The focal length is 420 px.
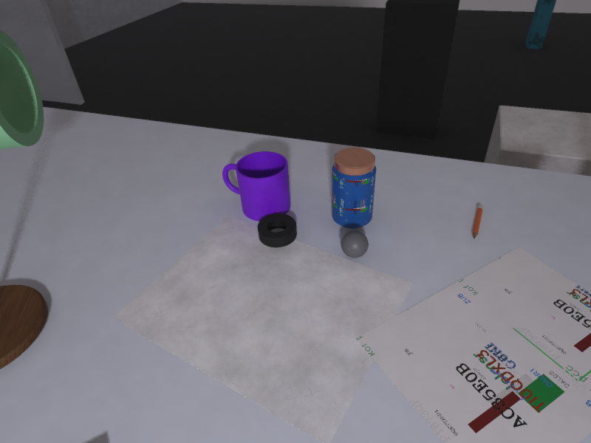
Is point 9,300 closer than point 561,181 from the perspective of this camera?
Yes

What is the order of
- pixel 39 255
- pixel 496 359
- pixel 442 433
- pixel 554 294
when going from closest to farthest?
1. pixel 442 433
2. pixel 496 359
3. pixel 554 294
4. pixel 39 255

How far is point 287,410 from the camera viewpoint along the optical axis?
444 mm

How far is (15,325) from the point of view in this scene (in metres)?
0.532

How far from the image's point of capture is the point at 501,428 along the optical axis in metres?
0.418

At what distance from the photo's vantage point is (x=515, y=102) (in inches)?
97.51

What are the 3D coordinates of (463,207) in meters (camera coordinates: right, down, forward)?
(0.279, -0.023, 0.695)

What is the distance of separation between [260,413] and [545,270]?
0.427 metres

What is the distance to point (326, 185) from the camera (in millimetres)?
765

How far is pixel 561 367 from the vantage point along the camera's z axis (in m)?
0.465

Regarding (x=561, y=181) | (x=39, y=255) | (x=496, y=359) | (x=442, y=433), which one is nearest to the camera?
(x=442, y=433)

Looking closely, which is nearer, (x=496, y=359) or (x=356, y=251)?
(x=496, y=359)

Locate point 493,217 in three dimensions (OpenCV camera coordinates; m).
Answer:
(0.318, -0.007, 0.672)

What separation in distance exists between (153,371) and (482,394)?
1.205ft

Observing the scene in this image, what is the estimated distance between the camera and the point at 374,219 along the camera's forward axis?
0.683 m

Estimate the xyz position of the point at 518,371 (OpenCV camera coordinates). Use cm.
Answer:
(24.7, 16.6, 46.5)

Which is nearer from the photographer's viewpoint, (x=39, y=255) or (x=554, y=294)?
(x=554, y=294)

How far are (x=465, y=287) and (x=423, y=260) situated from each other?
0.227ft

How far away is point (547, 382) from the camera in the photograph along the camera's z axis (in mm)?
452

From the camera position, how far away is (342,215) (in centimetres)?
65.1

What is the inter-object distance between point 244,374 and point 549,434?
1.040ft

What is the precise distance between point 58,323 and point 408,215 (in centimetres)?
53.4

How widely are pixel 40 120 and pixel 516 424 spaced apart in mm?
559
